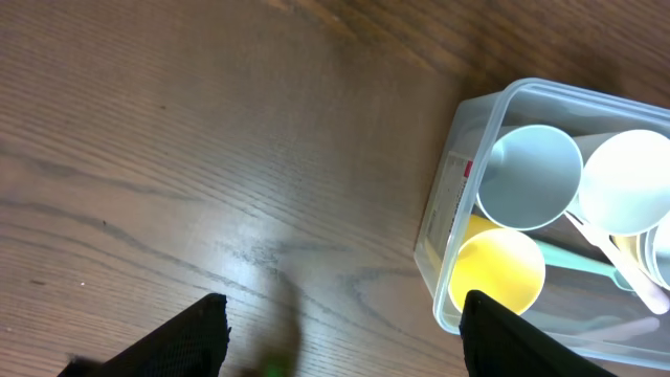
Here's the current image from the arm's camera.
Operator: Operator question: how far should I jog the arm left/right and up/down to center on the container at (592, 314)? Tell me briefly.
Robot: 0.282 meters to the right and 0.218 meters down, roughly.
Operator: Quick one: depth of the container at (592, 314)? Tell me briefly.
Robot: 0.373 meters or so.
